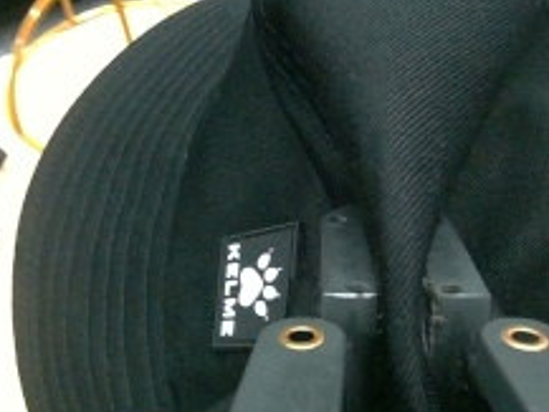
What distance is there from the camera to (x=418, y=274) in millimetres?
87

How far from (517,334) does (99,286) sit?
0.382 ft

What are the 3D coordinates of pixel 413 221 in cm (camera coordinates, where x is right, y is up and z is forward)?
(2.3, -0.3, 9.0)

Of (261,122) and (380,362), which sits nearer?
(380,362)

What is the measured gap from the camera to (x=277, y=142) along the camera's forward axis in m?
0.144

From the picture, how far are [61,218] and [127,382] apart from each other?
6.0 centimetres

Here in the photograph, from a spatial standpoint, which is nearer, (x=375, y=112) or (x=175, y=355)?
(x=375, y=112)

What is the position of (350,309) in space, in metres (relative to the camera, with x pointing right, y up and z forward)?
(0.012, -0.016, 0.085)

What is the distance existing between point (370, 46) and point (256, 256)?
53 mm

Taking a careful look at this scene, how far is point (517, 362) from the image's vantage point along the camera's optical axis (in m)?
0.067

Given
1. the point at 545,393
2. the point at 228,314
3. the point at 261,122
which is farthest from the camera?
the point at 261,122

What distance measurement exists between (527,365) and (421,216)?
0.102ft

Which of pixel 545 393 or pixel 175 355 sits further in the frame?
pixel 175 355

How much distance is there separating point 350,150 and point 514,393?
56 millimetres

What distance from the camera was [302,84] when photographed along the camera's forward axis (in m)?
0.128

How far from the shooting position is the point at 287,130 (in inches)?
5.59

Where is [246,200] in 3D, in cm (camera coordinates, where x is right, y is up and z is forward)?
(-0.7, 0.1, 14.4)

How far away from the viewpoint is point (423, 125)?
3.69 inches

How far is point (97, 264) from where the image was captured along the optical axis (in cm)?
16.1

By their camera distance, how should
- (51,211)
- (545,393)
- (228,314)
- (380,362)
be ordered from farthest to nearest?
1. (51,211)
2. (228,314)
3. (380,362)
4. (545,393)

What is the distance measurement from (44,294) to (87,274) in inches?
0.52

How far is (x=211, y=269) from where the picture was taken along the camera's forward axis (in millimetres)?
140

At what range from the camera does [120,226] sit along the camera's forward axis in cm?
16.7
